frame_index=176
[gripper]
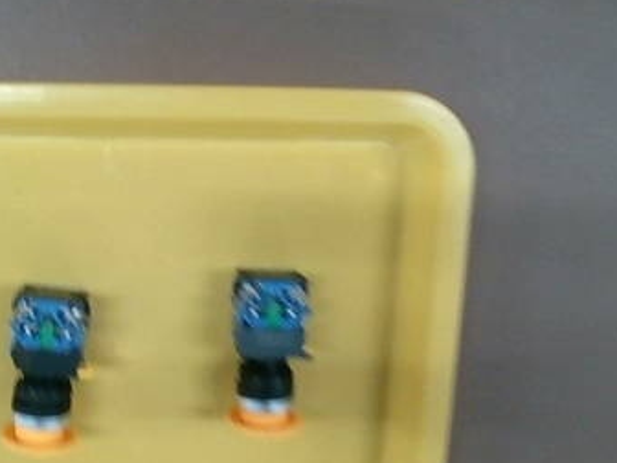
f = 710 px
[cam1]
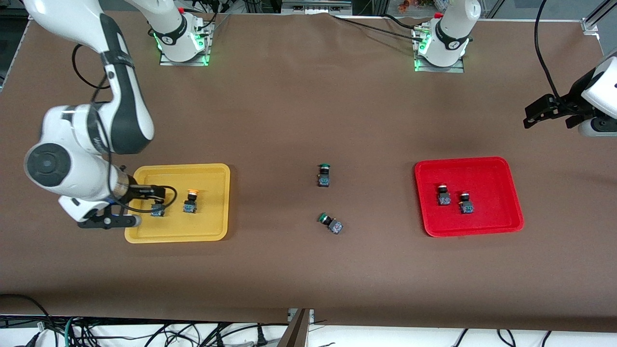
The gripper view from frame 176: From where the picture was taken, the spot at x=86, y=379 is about 14.0 inches away.
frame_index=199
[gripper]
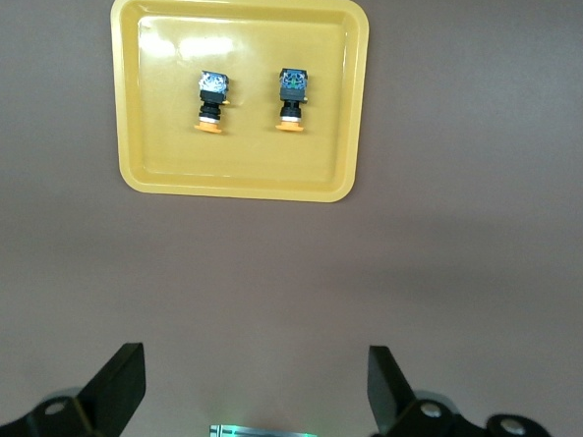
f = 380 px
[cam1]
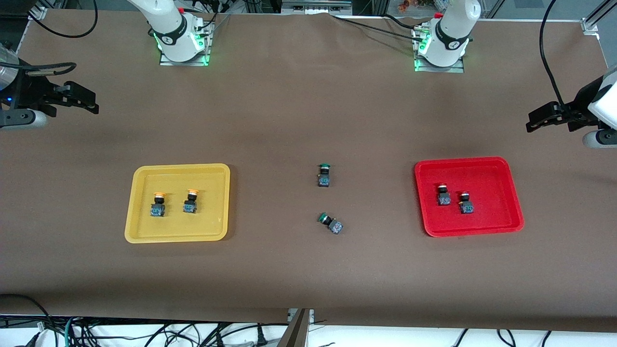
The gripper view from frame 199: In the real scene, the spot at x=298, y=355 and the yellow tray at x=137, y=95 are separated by 19.0 inches, point to point.
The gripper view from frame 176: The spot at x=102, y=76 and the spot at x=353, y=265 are 6.2 inches apart.
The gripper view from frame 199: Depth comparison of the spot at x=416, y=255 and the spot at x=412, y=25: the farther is the spot at x=416, y=255.
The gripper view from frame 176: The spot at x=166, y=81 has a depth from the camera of 13.5 inches.
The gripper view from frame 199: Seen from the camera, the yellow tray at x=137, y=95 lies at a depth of 21.0 inches.
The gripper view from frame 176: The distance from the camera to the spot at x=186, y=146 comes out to 13.7 inches.
